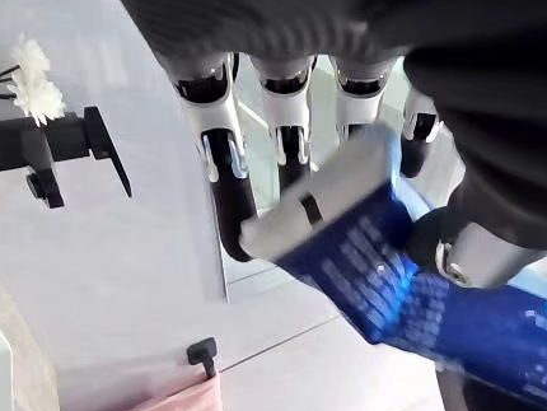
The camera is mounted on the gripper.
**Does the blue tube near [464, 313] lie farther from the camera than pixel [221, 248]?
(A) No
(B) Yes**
A

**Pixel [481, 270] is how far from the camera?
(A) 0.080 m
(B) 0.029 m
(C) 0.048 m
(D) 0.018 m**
A

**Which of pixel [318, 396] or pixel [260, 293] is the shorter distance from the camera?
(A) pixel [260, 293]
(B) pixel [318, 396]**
A

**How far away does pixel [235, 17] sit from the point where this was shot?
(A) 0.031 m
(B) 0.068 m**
B

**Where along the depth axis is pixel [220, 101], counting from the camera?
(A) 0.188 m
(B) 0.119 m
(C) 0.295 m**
B

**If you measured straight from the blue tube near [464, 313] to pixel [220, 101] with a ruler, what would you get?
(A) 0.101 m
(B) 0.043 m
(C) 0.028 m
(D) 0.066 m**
A

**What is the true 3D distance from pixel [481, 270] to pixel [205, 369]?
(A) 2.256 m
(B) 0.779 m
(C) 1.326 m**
B

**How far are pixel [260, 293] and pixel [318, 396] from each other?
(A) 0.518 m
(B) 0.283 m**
A

